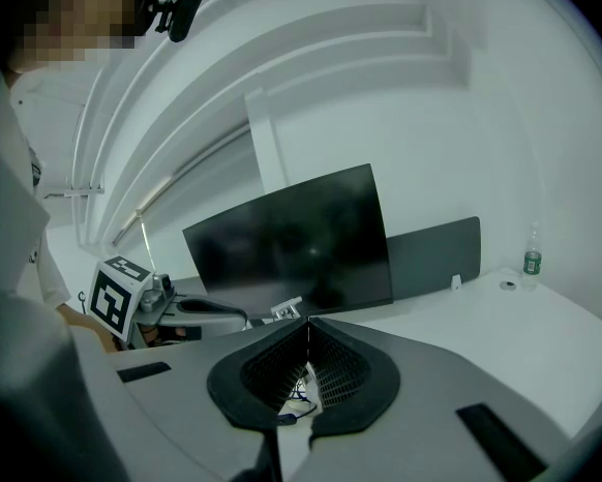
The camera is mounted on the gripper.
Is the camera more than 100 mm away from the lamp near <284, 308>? Yes
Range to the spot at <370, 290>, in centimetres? Roughly 37.3 cm.
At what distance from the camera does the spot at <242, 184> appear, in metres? The depth is 0.835 m.
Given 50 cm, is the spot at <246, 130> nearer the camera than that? No
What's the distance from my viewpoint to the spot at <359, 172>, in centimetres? Looks like 31.5 cm.
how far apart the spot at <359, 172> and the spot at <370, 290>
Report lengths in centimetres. approx 29.1 cm
